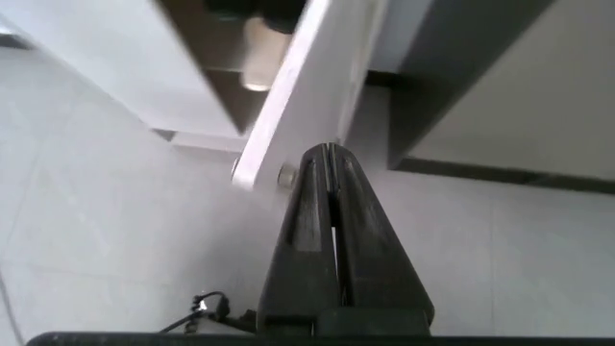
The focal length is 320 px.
Of point (52, 197) and point (524, 42), the shallower in depth is point (524, 42).
Looking at point (410, 138) and point (71, 187), the camera sits closer to point (410, 138).
Taking point (409, 59) as the reference, point (114, 172) is farther away by 13 cm.
The camera is separated from point (83, 117) by 101 cm.
In the real scene, point (409, 59) and point (71, 187) are separated by 107 cm, point to point.
